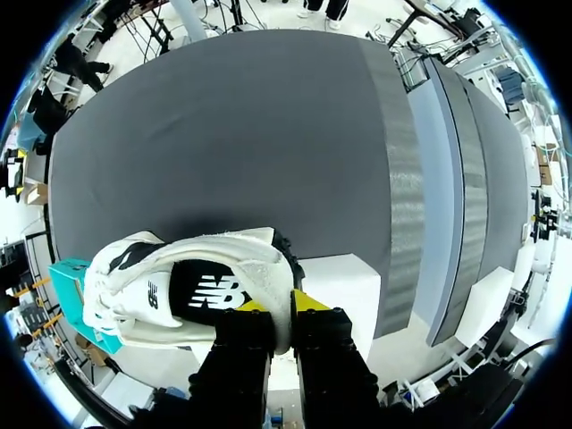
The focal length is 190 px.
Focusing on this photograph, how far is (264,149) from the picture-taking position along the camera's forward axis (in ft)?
1.303

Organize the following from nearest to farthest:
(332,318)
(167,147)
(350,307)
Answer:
(332,318) < (350,307) < (167,147)

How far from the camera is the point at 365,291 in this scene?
0.299 m

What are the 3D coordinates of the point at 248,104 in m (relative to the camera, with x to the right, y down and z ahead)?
(-0.086, -0.272, 0.382)

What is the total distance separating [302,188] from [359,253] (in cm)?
21.0

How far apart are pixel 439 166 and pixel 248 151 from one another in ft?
2.314

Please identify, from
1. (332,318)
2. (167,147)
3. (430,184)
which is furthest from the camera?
(430,184)

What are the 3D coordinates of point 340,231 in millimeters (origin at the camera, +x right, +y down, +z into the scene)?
(131, 27, 423)

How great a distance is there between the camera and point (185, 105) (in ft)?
1.225

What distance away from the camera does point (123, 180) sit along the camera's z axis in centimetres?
38.7

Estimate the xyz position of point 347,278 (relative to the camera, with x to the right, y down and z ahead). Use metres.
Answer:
(0.110, 0.104, 0.307)

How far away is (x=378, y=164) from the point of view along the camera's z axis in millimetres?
409

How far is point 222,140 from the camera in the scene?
0.391m

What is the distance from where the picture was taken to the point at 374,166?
0.409 m

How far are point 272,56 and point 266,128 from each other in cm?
23.1

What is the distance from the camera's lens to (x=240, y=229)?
1.361ft

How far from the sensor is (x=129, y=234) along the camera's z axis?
40.5cm

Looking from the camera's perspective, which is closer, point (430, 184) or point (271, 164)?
point (271, 164)

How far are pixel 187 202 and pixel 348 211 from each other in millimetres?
377

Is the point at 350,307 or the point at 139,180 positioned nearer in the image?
the point at 350,307

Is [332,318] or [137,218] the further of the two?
[137,218]

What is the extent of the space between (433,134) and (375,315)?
2.356 feet

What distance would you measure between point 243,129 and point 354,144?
261 mm
